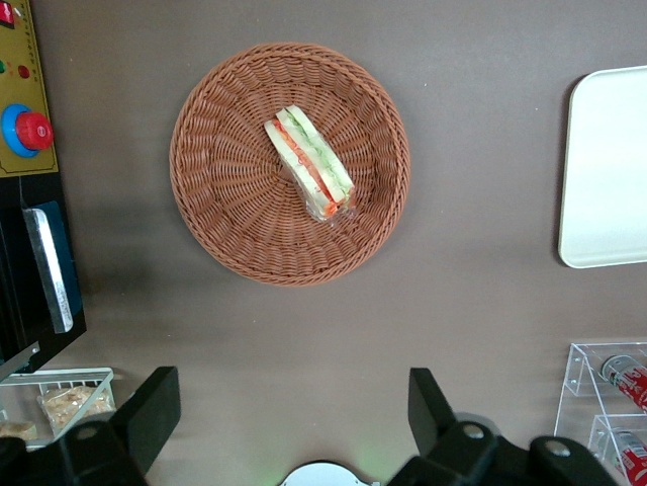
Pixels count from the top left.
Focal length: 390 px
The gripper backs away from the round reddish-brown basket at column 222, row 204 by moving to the right.
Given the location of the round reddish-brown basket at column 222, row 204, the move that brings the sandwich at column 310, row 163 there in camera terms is 123 mm left, 33 mm down and 99 mm forward.
